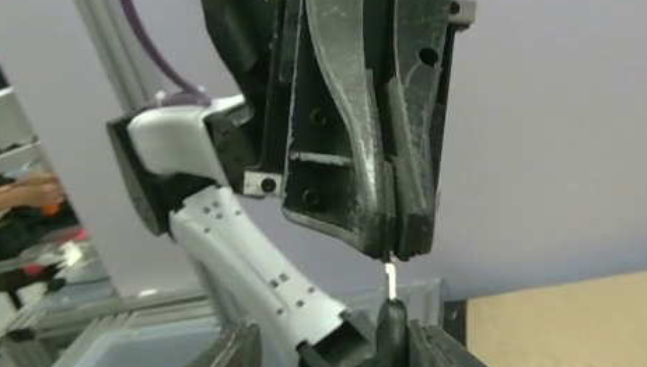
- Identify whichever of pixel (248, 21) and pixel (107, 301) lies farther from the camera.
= pixel (107, 301)
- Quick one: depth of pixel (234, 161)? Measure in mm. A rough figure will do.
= 404
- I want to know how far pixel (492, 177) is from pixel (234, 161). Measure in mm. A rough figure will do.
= 396
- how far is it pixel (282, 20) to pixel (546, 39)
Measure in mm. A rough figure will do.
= 473
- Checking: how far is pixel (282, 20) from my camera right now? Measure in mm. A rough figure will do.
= 241
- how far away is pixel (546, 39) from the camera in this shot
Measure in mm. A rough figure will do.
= 633
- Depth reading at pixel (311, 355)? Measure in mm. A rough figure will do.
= 478
